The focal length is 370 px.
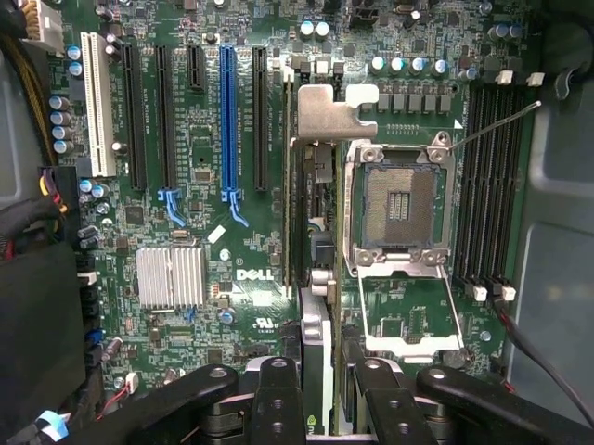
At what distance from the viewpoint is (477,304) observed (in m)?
0.272

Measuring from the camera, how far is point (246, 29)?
232 mm

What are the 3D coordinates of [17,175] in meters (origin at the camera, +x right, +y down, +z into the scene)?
(-0.166, -0.031, 0.215)

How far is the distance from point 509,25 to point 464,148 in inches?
3.27

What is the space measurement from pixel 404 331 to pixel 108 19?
292mm

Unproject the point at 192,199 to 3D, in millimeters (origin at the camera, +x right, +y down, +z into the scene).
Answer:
(-71, -19, 250)

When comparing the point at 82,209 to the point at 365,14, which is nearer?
the point at 365,14

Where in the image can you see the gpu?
(316, 306)

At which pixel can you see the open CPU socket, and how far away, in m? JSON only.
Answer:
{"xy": [398, 204], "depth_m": 0.254}

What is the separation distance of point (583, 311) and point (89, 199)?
311 millimetres

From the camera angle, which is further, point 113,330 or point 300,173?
point 113,330

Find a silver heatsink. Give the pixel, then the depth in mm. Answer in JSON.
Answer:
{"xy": [171, 277], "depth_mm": 254}

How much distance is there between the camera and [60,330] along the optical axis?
8.47 inches

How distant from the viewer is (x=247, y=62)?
235 mm

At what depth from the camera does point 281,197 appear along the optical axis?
25.1 cm

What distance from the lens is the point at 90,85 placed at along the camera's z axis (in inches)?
8.72

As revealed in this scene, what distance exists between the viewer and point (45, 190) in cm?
21.2

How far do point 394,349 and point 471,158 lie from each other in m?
0.138

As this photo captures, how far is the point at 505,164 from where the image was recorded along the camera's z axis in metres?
0.253
